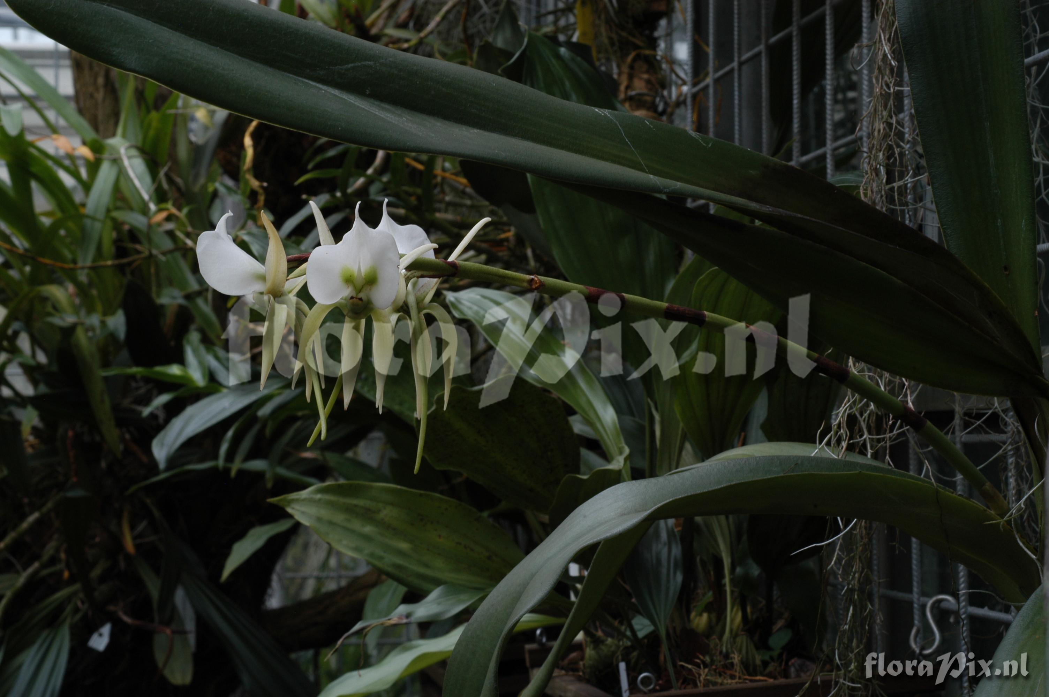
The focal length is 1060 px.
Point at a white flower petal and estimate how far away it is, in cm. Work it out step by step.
Pixel: (380, 262)
Edge pixels: (359, 218), (390, 304)
Apparent size = √((390 - 359)² + (304 - 218)²) = 91 px
Real size ≈ 5.5 cm
Distance = focal length · real size / apparent size = 1060 · 5.5 / 91 = 64.1 cm
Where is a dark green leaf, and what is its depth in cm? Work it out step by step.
Pixel: (747, 494)
Edge pixels: (483, 603), (986, 511)
Apparent size = √((986 - 483)² + (603 - 511)²) = 511 px
Real size ≈ 35.2 cm
Distance = focal length · real size / apparent size = 1060 · 35.2 / 511 = 73.0 cm
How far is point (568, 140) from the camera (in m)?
0.682
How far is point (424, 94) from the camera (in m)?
0.656
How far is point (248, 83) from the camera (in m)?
0.605
